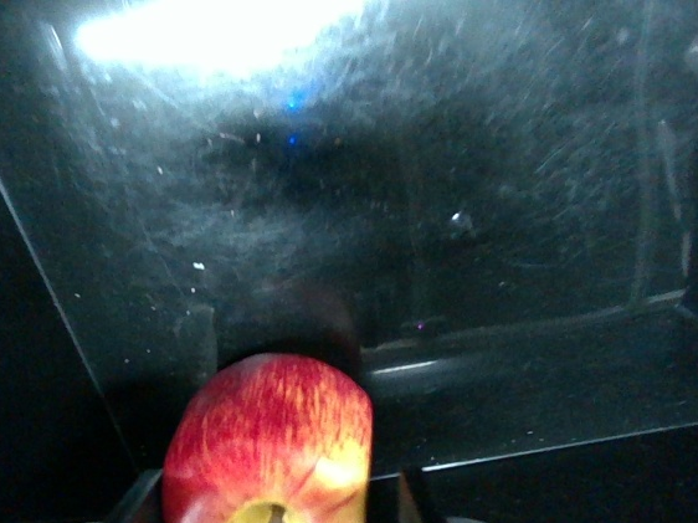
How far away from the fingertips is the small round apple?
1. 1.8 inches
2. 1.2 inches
2
